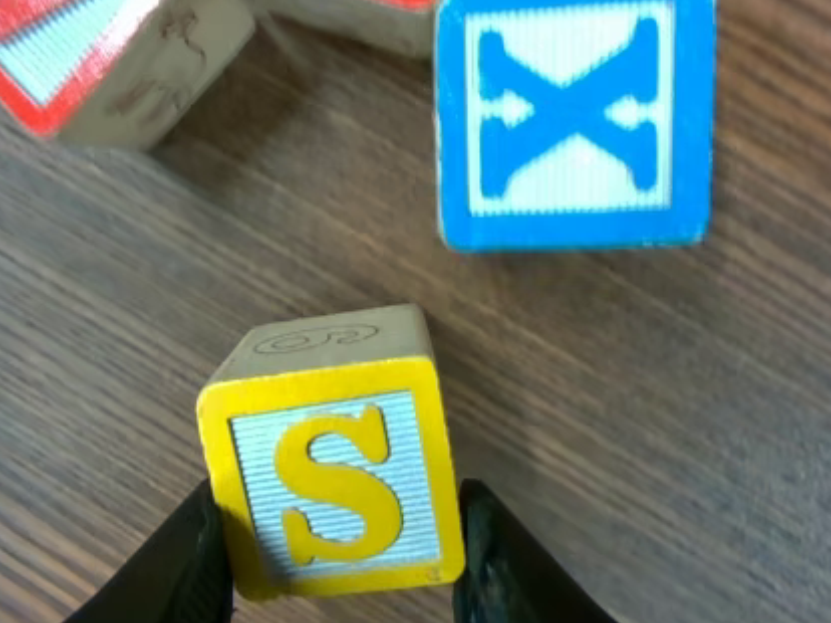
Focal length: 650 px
wrist cam: the small wooden cube at (95, 25) above or below the jaws' center line, how far
Up 6.6cm.
If the hand keeps moving straight where it points, how far until the fingertips are level with the small wooden cube at (95, 25)?
1.3cm.
In which lateral direction, left or right, does the small wooden cube at (95, 25) sit relative to the gripper?
Left.
